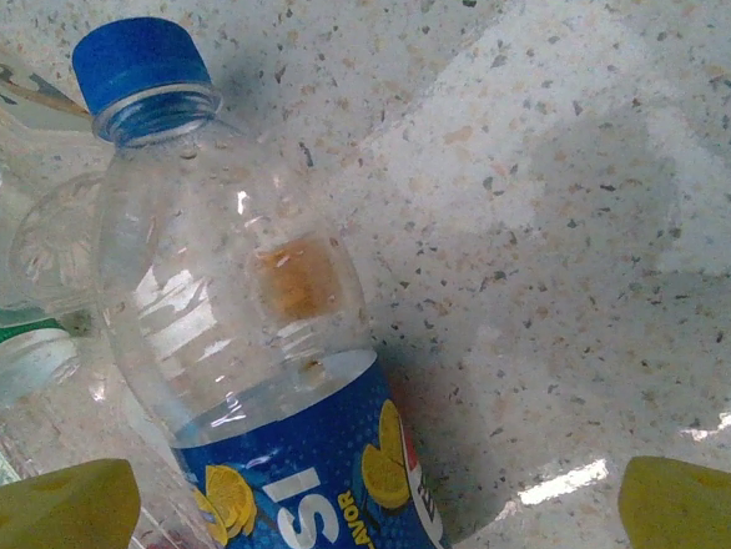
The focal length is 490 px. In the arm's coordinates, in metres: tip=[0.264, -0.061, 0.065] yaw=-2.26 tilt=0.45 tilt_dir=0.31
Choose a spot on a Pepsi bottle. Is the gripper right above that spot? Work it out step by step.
Pepsi bottle: at (270, 372)
Going straight down, the gripper lands at: (447, 379)
Offset right in the picture ≈ -0.029 m
Offset up in the picture ≈ 0.015 m
Picture right, in the arm's axes = (cos(yaw), sin(yaw)) = (cos(-2.26), sin(-2.26)) = (-0.636, -0.772)
Picture up, in the arm's axes = (-sin(yaw), cos(yaw)) = (0.772, -0.636)
Move = offset right × picture right + offset up × picture up = -0.029 × (-0.636, -0.772) + 0.015 × (0.772, -0.636) = (0.030, 0.013) m
Target = tip + move = (0.264, -0.061) + (0.030, 0.013) = (0.294, -0.048) m
Distance to move = √(0.030² + 0.013²) = 0.033 m
Lined up (within 0.02 m)? 0.033 ≥ 0.02, so no
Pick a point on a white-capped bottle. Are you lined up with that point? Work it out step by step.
White-capped bottle: at (20, 359)
Going straight down, the gripper lands at: (447, 379)
Offset right in the picture ≈ -0.141 m
Offset up in the picture ≈ -0.001 m
Picture right, in the arm's axes = (cos(yaw), sin(yaw)) = (cos(-2.26), sin(-2.26)) = (-0.636, -0.772)
Picture up, in the arm's axes = (-sin(yaw), cos(yaw)) = (0.772, -0.636)
Move = offset right × picture right + offset up × picture up = -0.141 × (-0.636, -0.772) + (-0.001) × (0.772, -0.636) = (0.089, 0.109) m
Target = tip + move = (0.264, -0.061) + (0.089, 0.109) = (0.353, 0.048) m
Distance to move = √(0.089² + 0.109²) = 0.141 m
Lined up (within 0.02 m)? 0.141 ≥ 0.02, so no
